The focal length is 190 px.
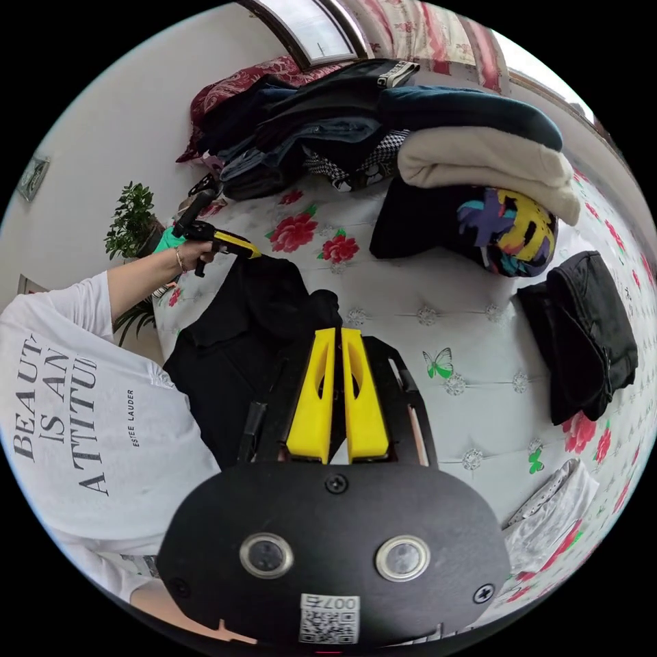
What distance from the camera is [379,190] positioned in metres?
0.394

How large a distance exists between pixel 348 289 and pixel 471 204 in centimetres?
23.9

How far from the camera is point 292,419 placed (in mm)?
69

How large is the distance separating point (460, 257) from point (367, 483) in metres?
0.377

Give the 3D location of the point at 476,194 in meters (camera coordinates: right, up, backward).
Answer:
(0.181, 0.176, -0.157)

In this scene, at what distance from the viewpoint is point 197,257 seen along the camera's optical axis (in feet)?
1.083

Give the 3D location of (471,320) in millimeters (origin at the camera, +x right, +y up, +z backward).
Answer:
(222, 25, -255)

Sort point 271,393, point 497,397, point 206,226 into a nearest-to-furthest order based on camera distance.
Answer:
point 271,393, point 497,397, point 206,226

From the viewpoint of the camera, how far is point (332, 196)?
0.442 m

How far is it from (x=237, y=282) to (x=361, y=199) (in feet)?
1.204

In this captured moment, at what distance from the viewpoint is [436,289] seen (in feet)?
0.944

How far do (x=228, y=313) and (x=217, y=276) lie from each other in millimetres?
183

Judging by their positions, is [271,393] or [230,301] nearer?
[271,393]

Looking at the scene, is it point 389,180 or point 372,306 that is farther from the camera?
point 389,180

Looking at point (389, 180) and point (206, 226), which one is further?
point (389, 180)

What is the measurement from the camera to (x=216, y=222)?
25.07 inches

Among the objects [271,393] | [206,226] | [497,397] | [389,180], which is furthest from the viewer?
[389,180]

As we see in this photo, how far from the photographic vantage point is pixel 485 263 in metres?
0.249

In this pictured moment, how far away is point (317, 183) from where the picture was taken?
0.485 meters

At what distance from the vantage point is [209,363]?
397 millimetres

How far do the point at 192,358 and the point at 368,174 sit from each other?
2.108 ft

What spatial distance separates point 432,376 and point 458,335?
0.076 meters

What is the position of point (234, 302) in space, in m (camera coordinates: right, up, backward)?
(-0.230, 0.082, -0.422)
